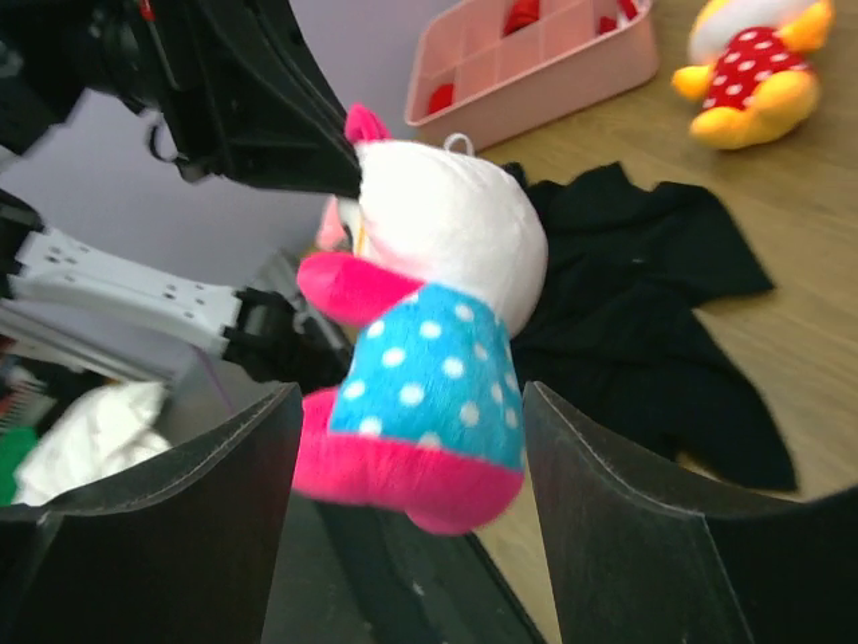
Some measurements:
To centre the black garment near <614, 338>, which direction would be productive to pan, left or right?
right
Suppose someone pokes the black garment near <614, 338> so it slides left in the picture; does it go away from the centre or toward the centre of the frame?
toward the centre
